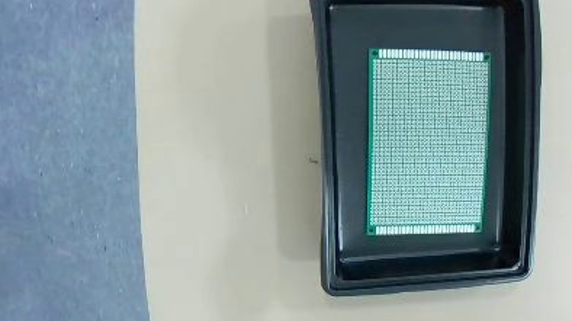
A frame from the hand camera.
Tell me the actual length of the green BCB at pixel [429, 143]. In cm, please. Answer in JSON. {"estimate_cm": 11.9}
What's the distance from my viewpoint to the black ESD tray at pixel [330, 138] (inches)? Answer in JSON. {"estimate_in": 11.5}
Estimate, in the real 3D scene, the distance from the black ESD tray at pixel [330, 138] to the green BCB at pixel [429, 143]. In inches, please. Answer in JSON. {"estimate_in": 2.9}
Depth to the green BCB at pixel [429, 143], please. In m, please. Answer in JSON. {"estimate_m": 0.324}
